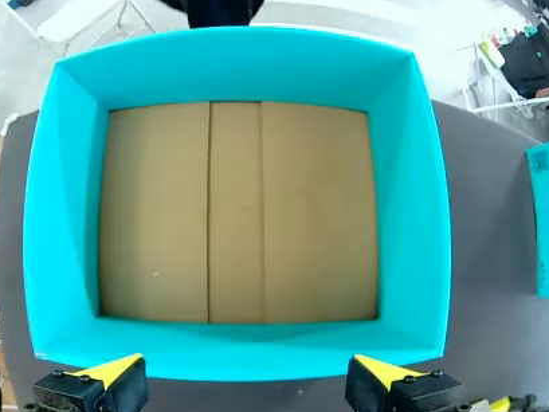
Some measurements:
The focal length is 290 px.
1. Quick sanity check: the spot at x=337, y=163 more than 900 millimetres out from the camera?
no
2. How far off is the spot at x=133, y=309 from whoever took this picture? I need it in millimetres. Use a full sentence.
The spot at x=133, y=309 sits 298 millimetres from the camera.
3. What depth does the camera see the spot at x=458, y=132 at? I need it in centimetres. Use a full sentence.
In camera coordinates, the spot at x=458, y=132 has a depth of 39.8 centimetres.
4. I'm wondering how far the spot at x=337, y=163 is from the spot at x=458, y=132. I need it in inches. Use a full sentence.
The vector from the spot at x=458, y=132 to the spot at x=337, y=163 has a length of 9.7 inches.
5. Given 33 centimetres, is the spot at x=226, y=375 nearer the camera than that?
yes
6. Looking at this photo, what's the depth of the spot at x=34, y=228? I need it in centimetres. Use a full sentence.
The estimated depth of the spot at x=34, y=228 from the camera is 18.7 centimetres.
